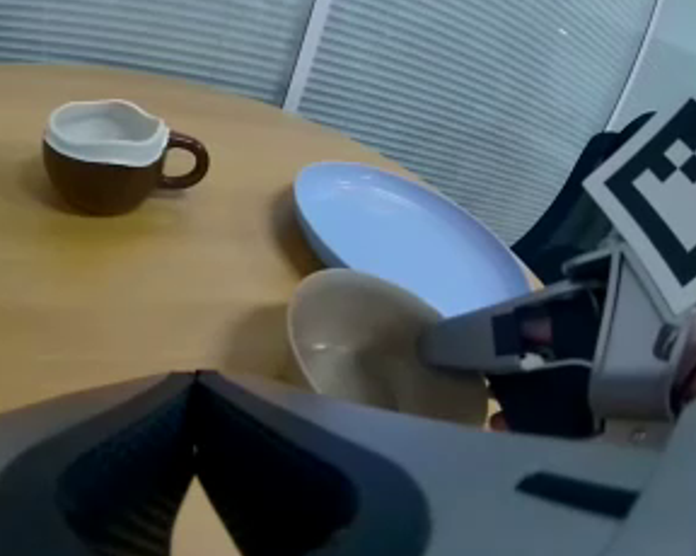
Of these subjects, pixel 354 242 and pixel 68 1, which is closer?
pixel 354 242

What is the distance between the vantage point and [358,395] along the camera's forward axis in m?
0.233

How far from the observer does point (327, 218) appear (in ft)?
1.157

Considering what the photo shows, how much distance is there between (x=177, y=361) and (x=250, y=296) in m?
0.074

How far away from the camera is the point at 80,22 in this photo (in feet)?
1.428

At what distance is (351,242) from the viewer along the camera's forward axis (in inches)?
13.45

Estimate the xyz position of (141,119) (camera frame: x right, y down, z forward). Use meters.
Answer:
(-0.158, -0.127, 0.239)

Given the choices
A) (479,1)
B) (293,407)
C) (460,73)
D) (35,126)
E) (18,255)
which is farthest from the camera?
(460,73)

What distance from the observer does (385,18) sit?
0.676m

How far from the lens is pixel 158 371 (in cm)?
17.6

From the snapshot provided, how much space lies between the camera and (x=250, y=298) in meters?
0.245

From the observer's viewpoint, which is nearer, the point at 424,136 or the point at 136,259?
the point at 136,259

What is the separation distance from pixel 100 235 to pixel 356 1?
2.282 feet

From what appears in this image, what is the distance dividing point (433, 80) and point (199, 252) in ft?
2.577

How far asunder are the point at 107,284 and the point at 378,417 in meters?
0.183

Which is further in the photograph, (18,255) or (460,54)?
(460,54)

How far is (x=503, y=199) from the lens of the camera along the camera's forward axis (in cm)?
121.2

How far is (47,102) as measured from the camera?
0.305 meters

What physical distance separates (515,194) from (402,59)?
2.133 feet

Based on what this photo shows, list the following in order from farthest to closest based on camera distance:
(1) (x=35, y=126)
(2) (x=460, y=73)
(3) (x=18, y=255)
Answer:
(2) (x=460, y=73), (1) (x=35, y=126), (3) (x=18, y=255)

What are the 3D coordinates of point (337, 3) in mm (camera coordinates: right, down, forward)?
(21, -526, 616)

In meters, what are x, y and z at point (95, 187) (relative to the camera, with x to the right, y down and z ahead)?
(-0.169, -0.059, 0.202)

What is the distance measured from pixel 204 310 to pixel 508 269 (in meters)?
0.313
